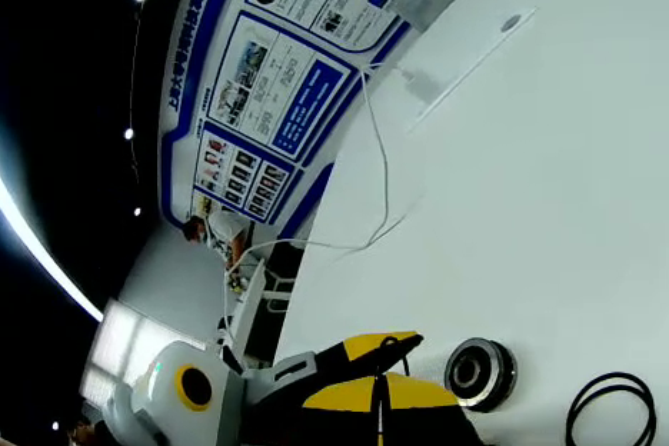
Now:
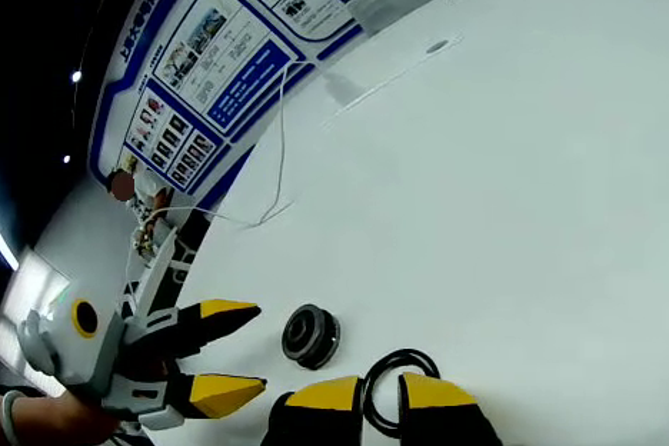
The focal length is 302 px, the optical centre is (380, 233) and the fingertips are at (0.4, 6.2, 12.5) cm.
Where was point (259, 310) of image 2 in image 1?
[421, 339]
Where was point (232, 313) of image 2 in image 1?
[388, 348]
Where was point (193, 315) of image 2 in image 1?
[337, 358]
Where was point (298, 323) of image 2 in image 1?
[465, 364]
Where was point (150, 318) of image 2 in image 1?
[277, 367]
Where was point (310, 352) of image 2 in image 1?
[490, 396]
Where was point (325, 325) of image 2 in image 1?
[503, 362]
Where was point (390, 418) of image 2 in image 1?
out of view
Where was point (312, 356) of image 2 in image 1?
[490, 400]
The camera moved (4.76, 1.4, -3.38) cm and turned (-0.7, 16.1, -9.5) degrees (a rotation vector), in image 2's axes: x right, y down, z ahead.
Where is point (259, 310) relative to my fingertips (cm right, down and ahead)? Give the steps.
Match in image 1: (421, 339)
Lens distortion: too large to triangulate
Depth by eye ≈ 21.4 cm
Right of the camera ≈ -9.3 cm
Down from the camera ≈ 6.0 cm
Offset = (right, down, depth) - fingertips = (-9.3, 6.0, 21.4) - (0.4, 6.2, 12.5) = (-9.7, -0.2, 8.9) cm
If I closed now, would that point be between the fingertips? no
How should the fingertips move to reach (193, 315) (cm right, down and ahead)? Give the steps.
Match in image 1: (337, 358)
Lens distortion: too large to triangulate
Depth by eye ≈ 19.6 cm
Right of the camera ≈ -14.4 cm
Down from the camera ≈ 6.4 cm
Offset = (right, down, depth) - fingertips = (-14.4, 6.4, 19.6) - (0.4, 6.2, 12.5) = (-14.8, 0.2, 7.1) cm
If I closed now, would that point be between the fingertips? no
